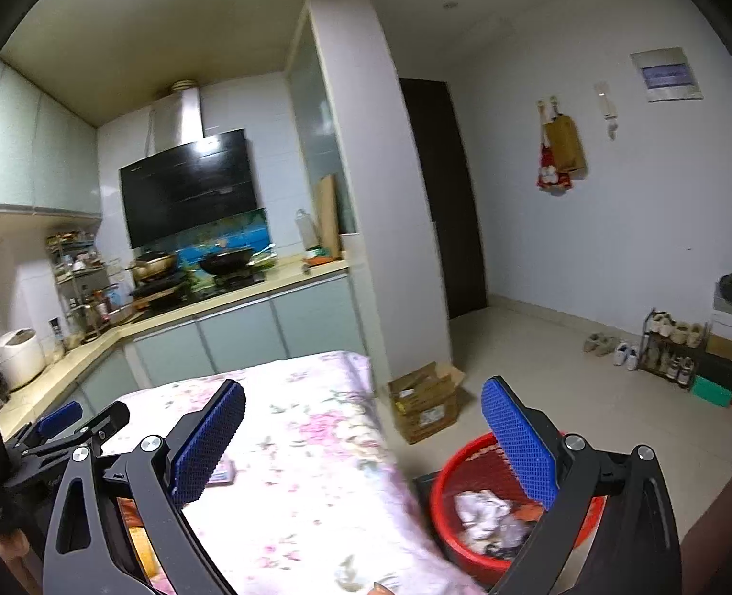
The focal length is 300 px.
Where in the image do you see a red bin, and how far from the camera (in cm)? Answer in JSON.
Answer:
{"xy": [466, 518], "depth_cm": 28.6}

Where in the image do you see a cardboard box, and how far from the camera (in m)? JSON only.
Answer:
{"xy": [426, 403], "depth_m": 1.147}

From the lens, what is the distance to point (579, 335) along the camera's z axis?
1578mm

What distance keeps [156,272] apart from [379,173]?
1179 millimetres

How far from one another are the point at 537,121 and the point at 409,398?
186.4 cm

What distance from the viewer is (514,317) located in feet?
7.01

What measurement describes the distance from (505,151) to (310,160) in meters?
1.40

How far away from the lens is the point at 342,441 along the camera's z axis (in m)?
0.37

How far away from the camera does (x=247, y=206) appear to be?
5.127 ft

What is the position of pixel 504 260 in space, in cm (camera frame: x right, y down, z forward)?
(113.7, -30.4, 222.4)

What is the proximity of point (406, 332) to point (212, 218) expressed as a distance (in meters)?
1.25

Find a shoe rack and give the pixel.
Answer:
(672,350)

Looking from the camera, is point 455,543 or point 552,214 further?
point 552,214

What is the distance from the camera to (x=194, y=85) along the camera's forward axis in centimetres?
127.2

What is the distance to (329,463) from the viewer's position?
32.8cm

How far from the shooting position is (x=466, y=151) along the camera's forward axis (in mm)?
2158

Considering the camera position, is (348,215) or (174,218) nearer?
(348,215)

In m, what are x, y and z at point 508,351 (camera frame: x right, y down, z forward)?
(0.906, 0.341, 1.694)

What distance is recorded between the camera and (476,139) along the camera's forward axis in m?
2.01

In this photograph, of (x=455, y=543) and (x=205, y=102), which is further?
(x=205, y=102)
